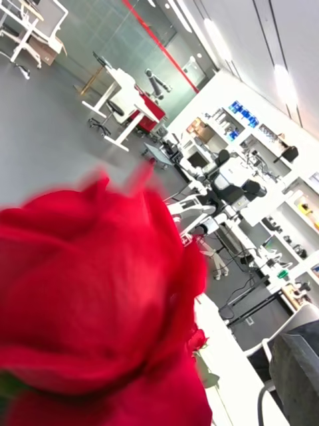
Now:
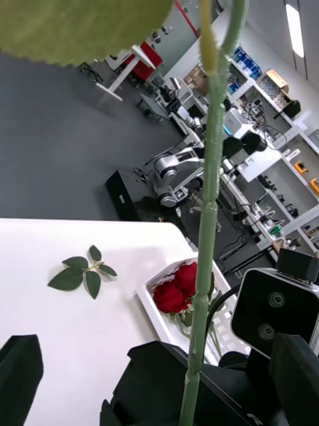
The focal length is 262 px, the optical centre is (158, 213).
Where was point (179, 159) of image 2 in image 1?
[183, 206]
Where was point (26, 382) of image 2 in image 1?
on the gripper
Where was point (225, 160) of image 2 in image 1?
[227, 207]
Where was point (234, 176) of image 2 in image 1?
[238, 220]
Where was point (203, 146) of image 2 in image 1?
[205, 193]
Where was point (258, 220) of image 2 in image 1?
[265, 264]
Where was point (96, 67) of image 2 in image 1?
[105, 122]
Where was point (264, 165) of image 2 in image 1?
[266, 209]
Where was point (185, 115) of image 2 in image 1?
[187, 166]
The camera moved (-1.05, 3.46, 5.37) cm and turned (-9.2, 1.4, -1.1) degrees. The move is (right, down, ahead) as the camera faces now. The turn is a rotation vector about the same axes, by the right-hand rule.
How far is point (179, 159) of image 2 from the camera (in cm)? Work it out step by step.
Match in image 1: (183, 206)
Lens distortion: small
Corrected for the turn = (183, 206) rotated by (9.2, -1.4, 1.1) degrees = (177, 164)
Disparity in y = 164 - 159 = 5 px, too small to triangulate
Depth by eye ~ 204.7 cm
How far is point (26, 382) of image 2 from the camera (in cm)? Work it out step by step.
Match in image 1: it moves with the camera, so can't triangulate
Depth by eye ~ 9.1 cm
